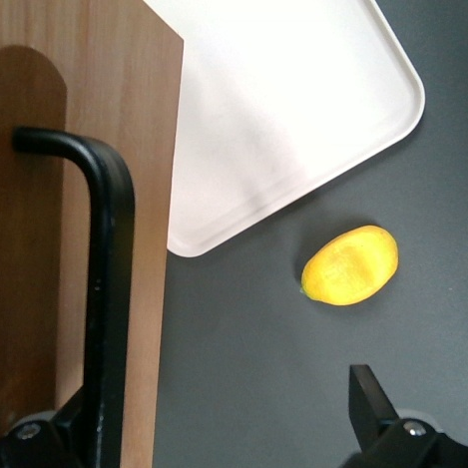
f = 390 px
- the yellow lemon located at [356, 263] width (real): 5.3 cm
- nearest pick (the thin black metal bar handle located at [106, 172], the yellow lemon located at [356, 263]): the thin black metal bar handle
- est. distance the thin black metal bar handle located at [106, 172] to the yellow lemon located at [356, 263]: 23.5 cm
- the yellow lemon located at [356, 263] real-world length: 7.9 cm
